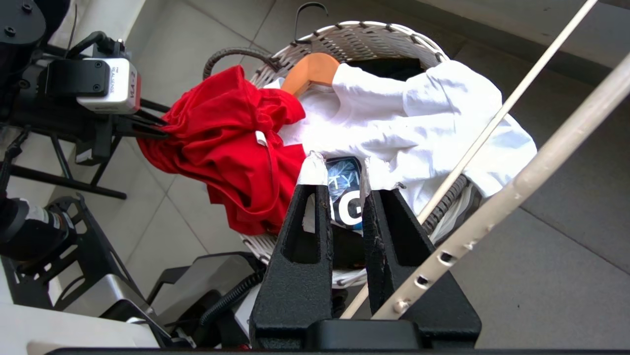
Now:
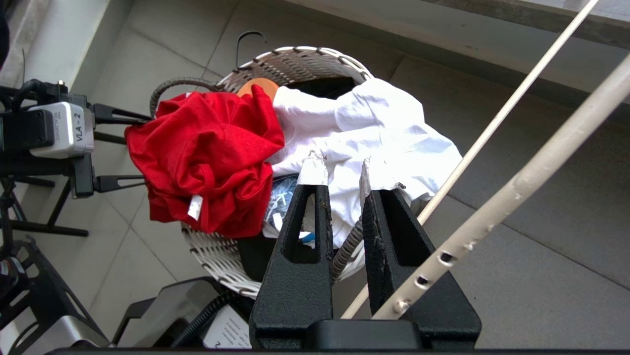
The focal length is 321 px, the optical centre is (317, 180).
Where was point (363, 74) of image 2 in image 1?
[438, 55]
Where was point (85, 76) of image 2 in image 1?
[132, 43]
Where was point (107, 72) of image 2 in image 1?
[154, 40]
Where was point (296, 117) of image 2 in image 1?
[356, 97]
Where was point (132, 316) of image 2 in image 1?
[166, 281]
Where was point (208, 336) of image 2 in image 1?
[240, 310]
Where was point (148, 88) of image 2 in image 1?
[193, 59]
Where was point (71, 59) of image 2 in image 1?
[121, 25]
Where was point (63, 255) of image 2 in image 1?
[103, 215]
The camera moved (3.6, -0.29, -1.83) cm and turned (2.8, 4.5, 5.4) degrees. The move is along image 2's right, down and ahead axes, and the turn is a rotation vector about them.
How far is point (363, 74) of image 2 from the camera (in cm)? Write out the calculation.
Same point in image 1: (438, 55)
Lens distortion: small
Without the rotation = (438, 55) rotated by (-2.8, -4.5, -5.4) degrees = (397, 66)
Shift in x = 397 - 363 = 34 px
Pixels from centre = 397 - 317 = 80 px
Depth = (focal length * move right - pixels from centre * move ahead) / shift = (321 * 3.6 - 80 * (-1.83)) / 34 = (1155.6 - (-146.4)) / 34 = 1302 / 34 = 38.3 cm
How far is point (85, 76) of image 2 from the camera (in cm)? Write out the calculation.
Same point in image 1: (132, 43)
Lens distortion: small
Without the rotation = (132, 43) rotated by (-2.8, -4.5, -5.4) degrees = (89, 74)
Shift in x = 89 - 85 = 4 px, too small to triangulate
Estimated depth ~ 130.6 cm
